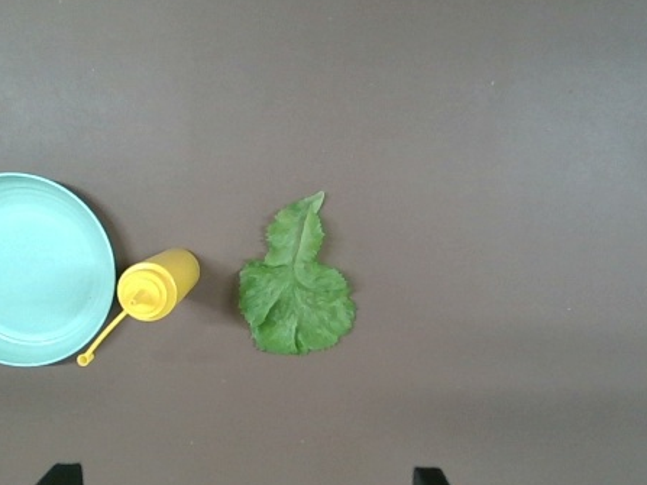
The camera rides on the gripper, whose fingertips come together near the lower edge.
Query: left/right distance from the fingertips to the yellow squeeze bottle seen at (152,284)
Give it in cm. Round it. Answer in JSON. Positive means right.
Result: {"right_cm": -9}
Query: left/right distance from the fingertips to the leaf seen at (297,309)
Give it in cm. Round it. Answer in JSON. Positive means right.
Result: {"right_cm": 2}
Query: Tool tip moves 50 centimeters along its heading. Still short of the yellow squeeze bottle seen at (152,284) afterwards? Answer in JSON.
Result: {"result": false}
